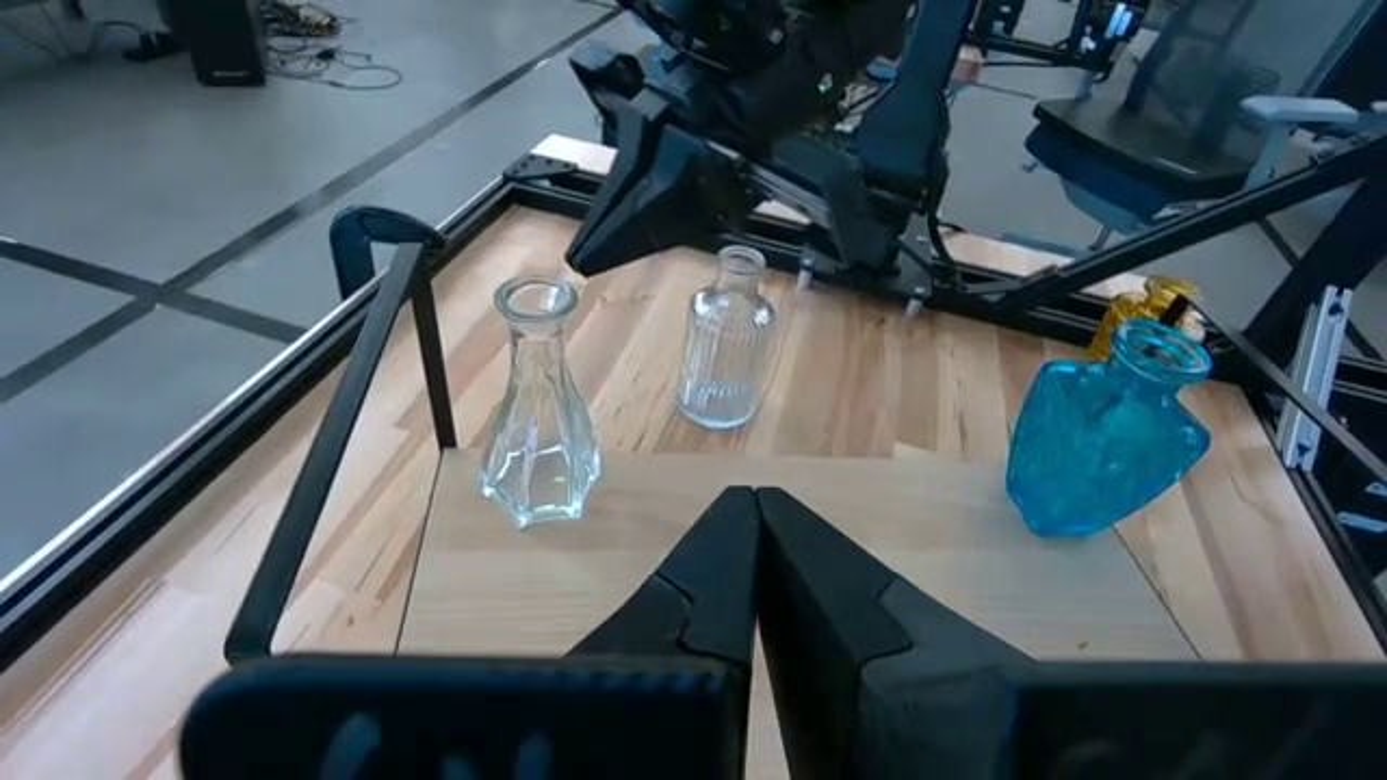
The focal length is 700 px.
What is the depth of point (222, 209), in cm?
225.2
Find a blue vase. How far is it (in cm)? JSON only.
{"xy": [1110, 440], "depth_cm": 36.2}
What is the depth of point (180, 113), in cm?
272.3
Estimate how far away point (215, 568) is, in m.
0.382
